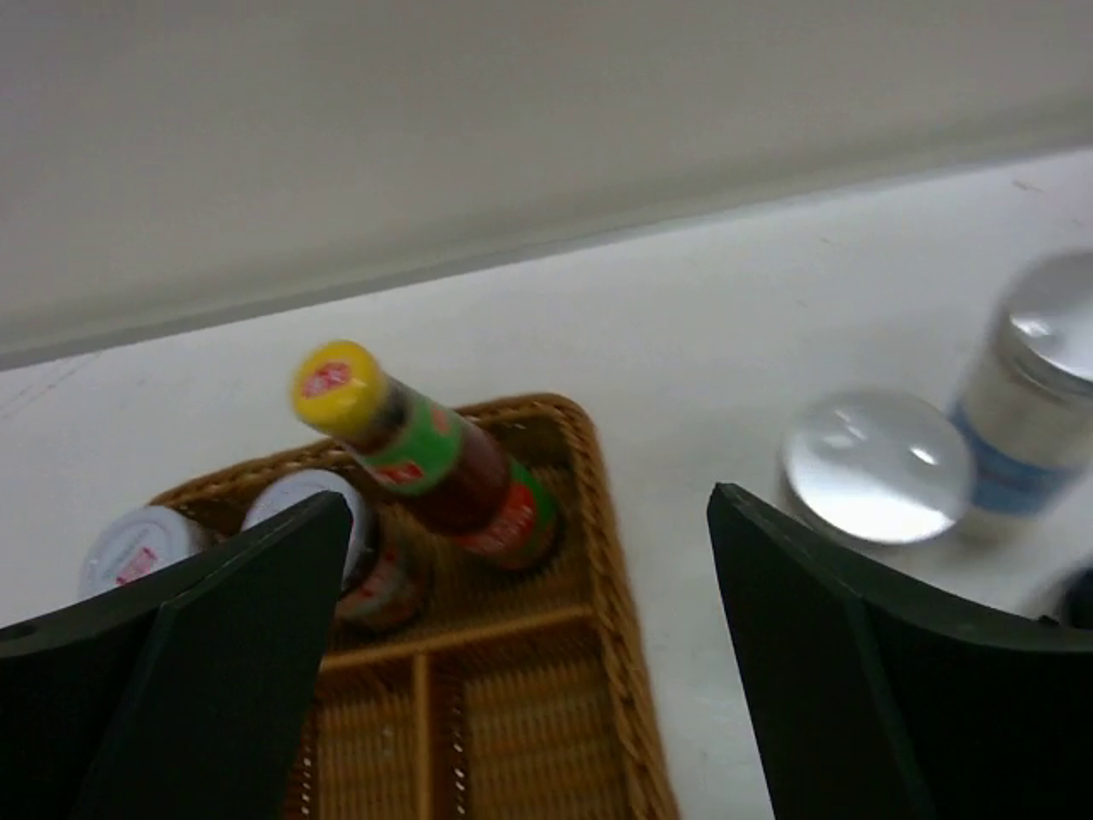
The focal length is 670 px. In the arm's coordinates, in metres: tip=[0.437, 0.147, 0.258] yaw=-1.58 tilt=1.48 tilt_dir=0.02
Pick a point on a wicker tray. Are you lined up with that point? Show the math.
Wicker tray: at (610, 564)
Going straight down, the gripper lands at: (643, 679)
Error right in the picture ≈ -0.010 m
Error up in the picture ≈ 0.051 m
Picture right, in the arm's axes = (cos(yaw), sin(yaw)) = (cos(-1.58), sin(-1.58)) = (-0.009, -1.000)
Picture up, in the arm's axes = (-sin(yaw), cos(yaw)) = (1.000, -0.009)
Move = error right * picture right + error up * picture up = -0.010 * (-0.009, -1.000) + 0.051 * (1.000, -0.009) = (0.051, 0.010) m
New position = tip + move = (0.437, 0.147) + (0.051, 0.010) = (0.488, 0.157) m
Length of the move = sqrt(0.051^2 + 0.010^2) = 0.052 m
Lined up (within 0.02 m)? 0.052 >= 0.02, so no
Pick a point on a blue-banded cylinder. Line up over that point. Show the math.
Blue-banded cylinder: at (1025, 393)
Going straight down, the gripper lands at: (643, 679)
Error right in the picture ≈ 0.155 m
Error up in the picture ≈ 0.071 m
Picture right, in the arm's axes = (cos(yaw), sin(yaw)) = (cos(-1.58), sin(-1.58)) = (-0.009, -1.000)
Picture up, in the arm's axes = (-sin(yaw), cos(yaw)) = (1.000, -0.009)
Move = error right * picture right + error up * picture up = 0.155 * (-0.009, -1.000) + 0.071 * (1.000, -0.009) = (0.070, -0.156) m
New position = tip + move = (0.437, 0.147) + (0.070, -0.156) = (0.507, -0.009) m
Length of the move = sqrt(0.070^2 + (-0.156)^2) = 0.171 m
Lined up to begin with (within 0.02 m)? 0.171 >= 0.02, so no
